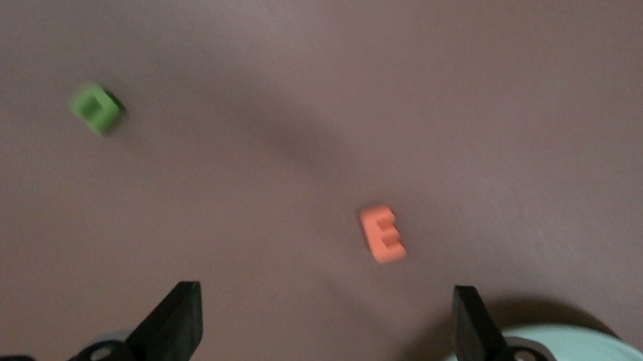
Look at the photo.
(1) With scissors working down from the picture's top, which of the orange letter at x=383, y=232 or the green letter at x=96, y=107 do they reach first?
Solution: the green letter
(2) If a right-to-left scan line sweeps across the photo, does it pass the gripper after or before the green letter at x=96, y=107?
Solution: before
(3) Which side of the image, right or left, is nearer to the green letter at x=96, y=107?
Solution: left
